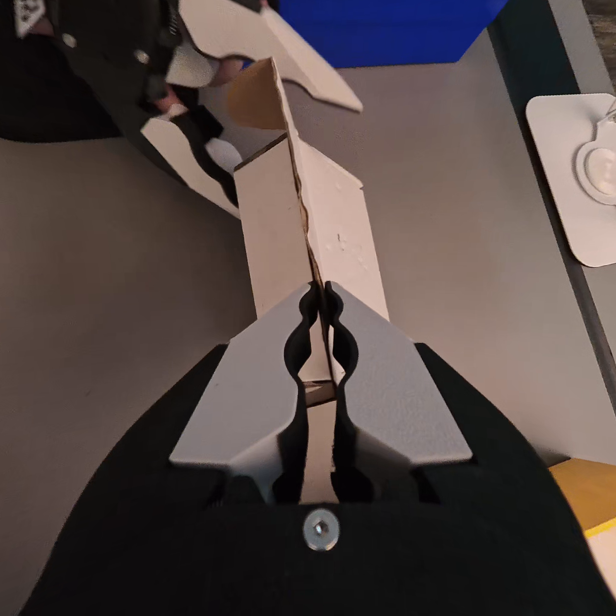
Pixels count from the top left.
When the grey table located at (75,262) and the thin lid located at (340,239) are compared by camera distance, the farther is the grey table.
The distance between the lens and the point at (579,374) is 324 millimeters.
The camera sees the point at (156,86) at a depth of 189 millimeters.
